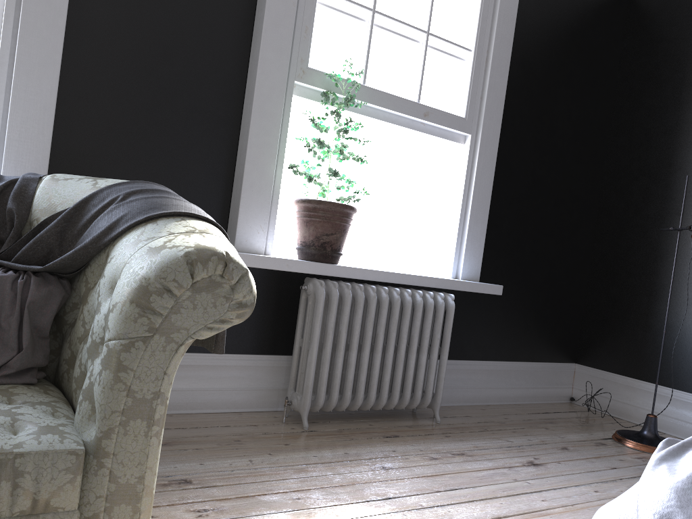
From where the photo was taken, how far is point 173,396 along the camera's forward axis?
3220 millimetres

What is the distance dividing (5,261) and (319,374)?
5.93 ft

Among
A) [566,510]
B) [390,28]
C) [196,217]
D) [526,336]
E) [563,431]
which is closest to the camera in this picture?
[196,217]

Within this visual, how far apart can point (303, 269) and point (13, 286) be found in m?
1.63

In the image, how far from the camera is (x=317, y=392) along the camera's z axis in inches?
131

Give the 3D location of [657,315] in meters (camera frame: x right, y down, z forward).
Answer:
(2.36, 0.33, 4.54)

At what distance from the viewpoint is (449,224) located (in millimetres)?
4175

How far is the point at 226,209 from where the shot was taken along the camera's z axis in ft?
10.9

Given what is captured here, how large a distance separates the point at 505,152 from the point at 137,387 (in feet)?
11.8

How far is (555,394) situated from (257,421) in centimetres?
275

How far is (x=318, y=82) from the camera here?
343cm

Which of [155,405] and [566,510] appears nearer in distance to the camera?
[155,405]

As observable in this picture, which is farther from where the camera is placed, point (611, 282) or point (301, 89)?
point (611, 282)

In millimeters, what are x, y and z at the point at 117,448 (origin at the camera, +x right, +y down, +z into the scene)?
(-564, 438, 1483)

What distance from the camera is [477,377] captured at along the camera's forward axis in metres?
4.46

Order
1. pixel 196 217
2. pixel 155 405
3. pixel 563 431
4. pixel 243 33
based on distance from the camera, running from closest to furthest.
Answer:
1. pixel 155 405
2. pixel 196 217
3. pixel 243 33
4. pixel 563 431

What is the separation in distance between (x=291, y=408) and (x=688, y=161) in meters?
3.45

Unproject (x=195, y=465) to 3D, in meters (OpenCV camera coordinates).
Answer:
(-0.64, 0.83, 2.54)

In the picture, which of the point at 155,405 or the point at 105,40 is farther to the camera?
the point at 105,40

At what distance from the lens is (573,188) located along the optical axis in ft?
16.0

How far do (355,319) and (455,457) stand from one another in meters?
0.91

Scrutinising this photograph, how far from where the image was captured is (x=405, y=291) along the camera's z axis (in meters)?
3.63

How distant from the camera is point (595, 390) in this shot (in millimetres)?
4888
